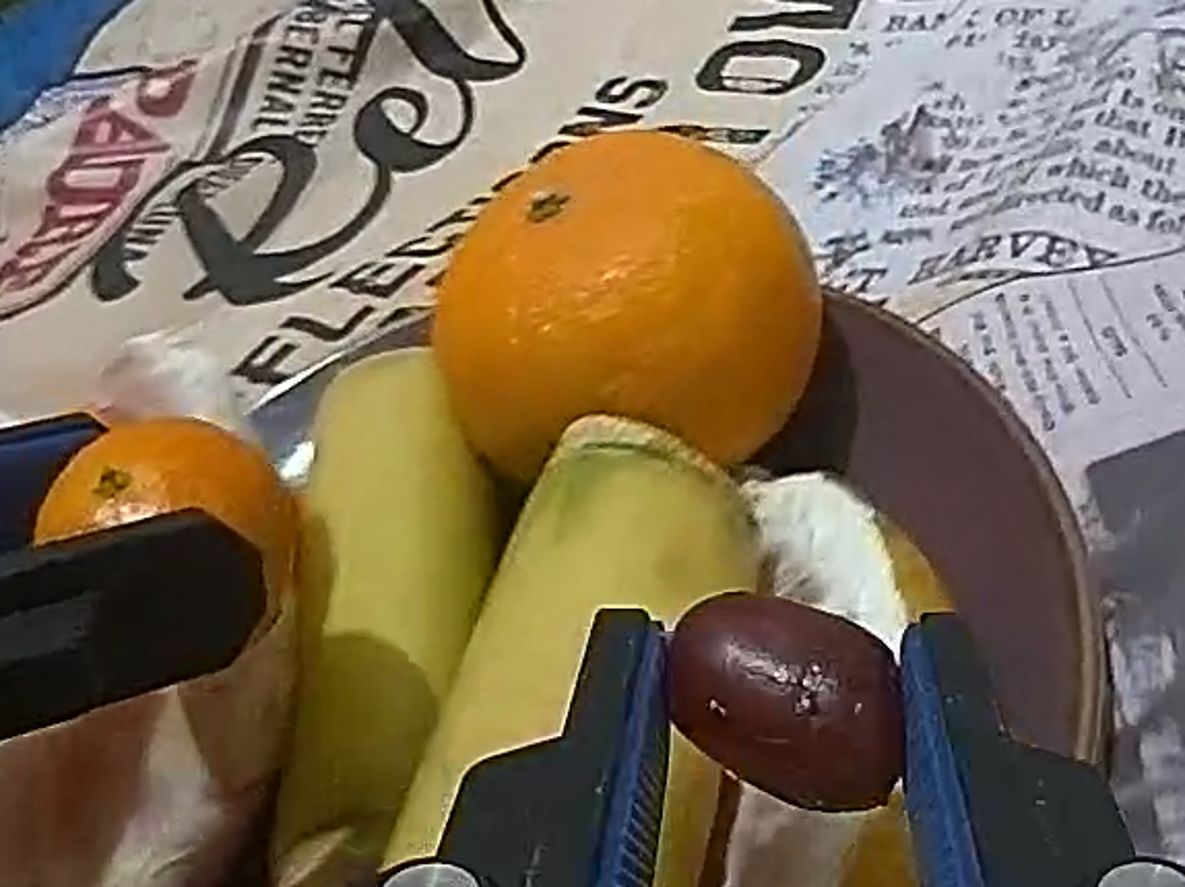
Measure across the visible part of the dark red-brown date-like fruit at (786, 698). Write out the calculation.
Real span ~ 1.8 cm
Opposite edges: (763, 791), (809, 608)
Span in pixels = sqrt((809 - 763)**2 + (791 - 608)**2) = 189 px
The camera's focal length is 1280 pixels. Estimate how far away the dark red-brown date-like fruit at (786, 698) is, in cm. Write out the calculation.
Distance = focal length * real span / span in pixels = 1280 * 1.8 / 189 = 12.2 cm
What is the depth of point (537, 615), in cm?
15.9
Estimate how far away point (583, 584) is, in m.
0.16
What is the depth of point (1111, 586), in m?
0.19
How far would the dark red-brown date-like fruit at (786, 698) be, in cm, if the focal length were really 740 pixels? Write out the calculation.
Distance = focal length * real span / span in pixels = 740 * 1.8 / 189 = 7.0 cm
